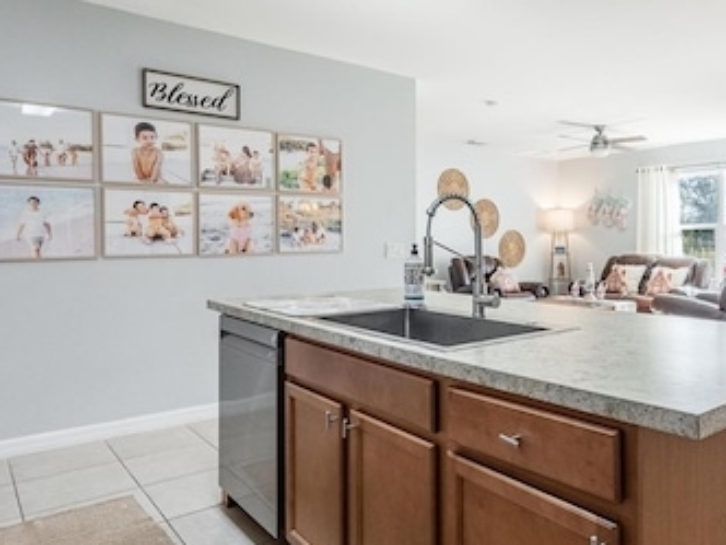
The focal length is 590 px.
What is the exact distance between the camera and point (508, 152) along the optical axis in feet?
28.0

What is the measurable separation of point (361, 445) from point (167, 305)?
246cm

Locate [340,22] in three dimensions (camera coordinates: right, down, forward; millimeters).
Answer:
(-115, -1528, 3612)

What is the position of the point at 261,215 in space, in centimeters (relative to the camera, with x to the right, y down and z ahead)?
(-65, -40, 418)

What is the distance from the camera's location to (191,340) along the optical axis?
401cm

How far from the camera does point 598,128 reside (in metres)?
6.24

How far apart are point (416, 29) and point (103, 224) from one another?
7.16 feet

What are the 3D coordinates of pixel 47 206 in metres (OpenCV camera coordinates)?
(-1.67, -0.37, 3.55)

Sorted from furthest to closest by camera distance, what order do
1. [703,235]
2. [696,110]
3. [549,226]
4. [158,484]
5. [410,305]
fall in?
[549,226] → [703,235] → [696,110] → [158,484] → [410,305]

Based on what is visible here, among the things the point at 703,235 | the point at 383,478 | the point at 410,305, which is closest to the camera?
the point at 383,478

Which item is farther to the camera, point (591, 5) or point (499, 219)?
point (499, 219)

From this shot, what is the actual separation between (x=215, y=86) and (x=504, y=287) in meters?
4.89

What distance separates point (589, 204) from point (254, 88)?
20.5ft

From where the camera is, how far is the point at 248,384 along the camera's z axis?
2472 mm

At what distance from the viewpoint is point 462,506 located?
1385mm

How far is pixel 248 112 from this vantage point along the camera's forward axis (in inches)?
161

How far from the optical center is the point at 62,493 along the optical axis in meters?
3.05

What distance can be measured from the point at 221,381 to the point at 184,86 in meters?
2.04

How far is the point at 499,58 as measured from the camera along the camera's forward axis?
4.14m

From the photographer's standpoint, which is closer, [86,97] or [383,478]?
[383,478]

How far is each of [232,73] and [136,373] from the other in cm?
197

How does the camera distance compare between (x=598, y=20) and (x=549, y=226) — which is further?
(x=549, y=226)

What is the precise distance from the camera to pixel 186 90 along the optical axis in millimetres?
3866
